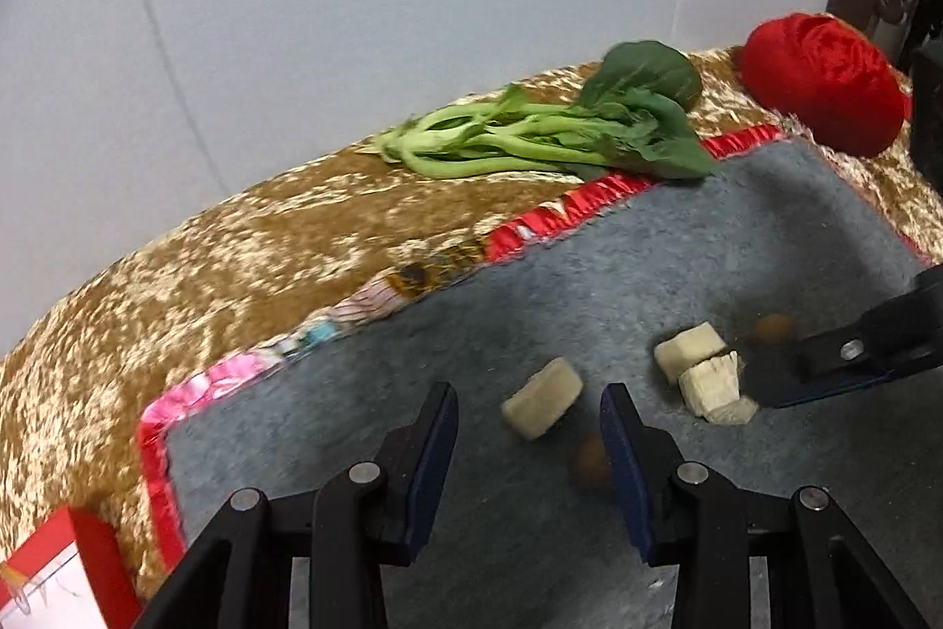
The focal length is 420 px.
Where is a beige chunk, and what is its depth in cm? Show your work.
Location: (543, 399)
Opposite edges: (513, 427), (574, 370)
Apparent span = √((574 − 513)² + (427 − 370)²) = 83 px
Physical span ≈ 2.7 cm
Distance = focal length × physical span ÷ apparent span = 420 × 2.7 ÷ 83 = 13.7 cm
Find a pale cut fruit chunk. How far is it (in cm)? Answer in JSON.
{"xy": [710, 384], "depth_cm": 13.5}
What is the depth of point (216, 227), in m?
0.188
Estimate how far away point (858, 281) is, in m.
0.188
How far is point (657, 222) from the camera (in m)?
0.191
